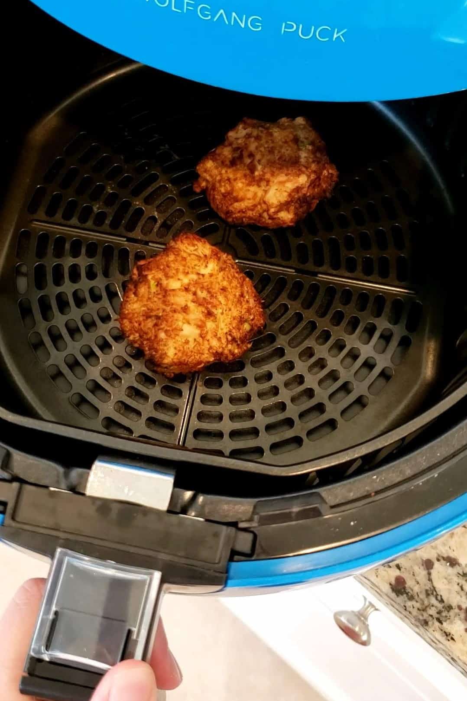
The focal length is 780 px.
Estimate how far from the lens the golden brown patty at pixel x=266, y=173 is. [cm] about 47 centimetres
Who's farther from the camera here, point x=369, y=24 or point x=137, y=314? point x=137, y=314
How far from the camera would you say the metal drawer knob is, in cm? about 51 centimetres
